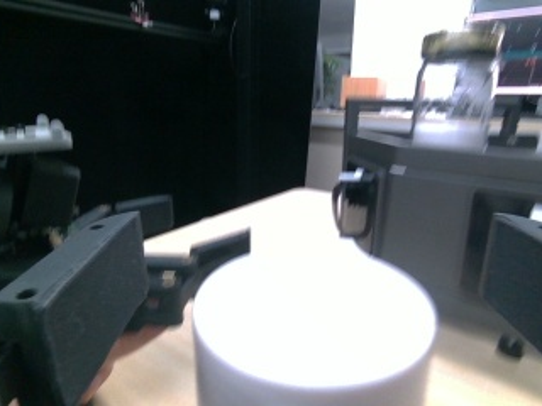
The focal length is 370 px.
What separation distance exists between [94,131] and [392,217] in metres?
1.058

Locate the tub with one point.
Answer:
[314,337]

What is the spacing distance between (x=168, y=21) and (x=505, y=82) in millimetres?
1472

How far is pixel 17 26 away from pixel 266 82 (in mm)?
823

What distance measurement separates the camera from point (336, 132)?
1.797 meters

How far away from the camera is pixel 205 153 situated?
1.457 metres

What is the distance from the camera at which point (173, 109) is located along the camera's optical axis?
4.294ft

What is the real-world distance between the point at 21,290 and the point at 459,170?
238 mm

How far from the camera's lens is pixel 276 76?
4.830 ft

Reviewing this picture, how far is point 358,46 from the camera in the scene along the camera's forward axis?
4229 mm

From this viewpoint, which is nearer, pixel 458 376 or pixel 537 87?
pixel 458 376

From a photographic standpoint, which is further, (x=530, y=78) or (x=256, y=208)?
(x=530, y=78)

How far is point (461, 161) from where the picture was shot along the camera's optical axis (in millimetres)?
230

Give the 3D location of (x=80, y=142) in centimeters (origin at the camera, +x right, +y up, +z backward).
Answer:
(-54.6, 17.3, -106.5)

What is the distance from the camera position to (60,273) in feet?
0.221

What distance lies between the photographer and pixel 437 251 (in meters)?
0.246

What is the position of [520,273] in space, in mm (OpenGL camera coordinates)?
(59, -17, -85)

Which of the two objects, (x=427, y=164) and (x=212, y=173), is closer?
(x=427, y=164)
